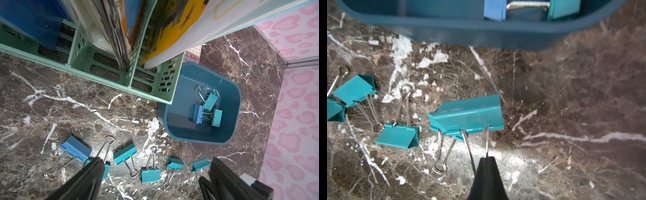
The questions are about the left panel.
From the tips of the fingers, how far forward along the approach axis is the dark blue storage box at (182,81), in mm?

Around 243 millimeters.

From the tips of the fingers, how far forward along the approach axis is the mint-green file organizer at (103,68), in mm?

Around 175 millimeters.

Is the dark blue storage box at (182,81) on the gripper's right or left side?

Right.

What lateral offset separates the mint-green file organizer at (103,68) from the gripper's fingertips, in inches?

Left 4.3 inches.

